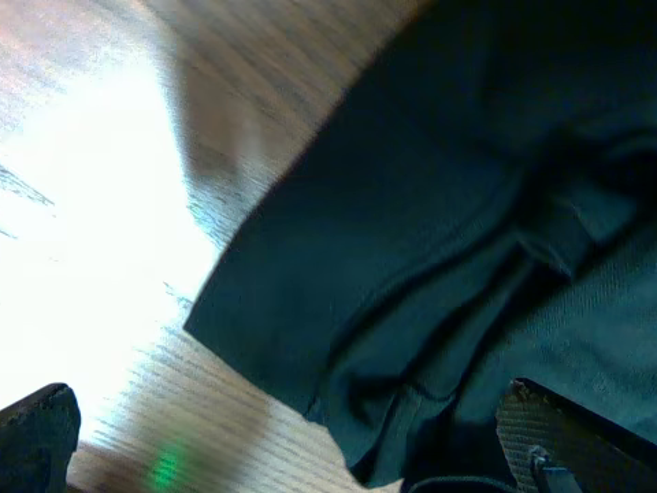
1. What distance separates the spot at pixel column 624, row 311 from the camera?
About 147 millimeters.
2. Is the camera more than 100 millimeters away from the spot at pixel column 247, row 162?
Yep.
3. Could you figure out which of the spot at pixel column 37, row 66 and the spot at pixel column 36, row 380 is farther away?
The spot at pixel column 36, row 380.
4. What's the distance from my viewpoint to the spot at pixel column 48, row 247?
About 151 millimeters.
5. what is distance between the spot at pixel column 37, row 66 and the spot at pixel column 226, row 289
About 93 millimeters.
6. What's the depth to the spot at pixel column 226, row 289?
About 158 millimeters.
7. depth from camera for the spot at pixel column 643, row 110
About 148 millimeters.
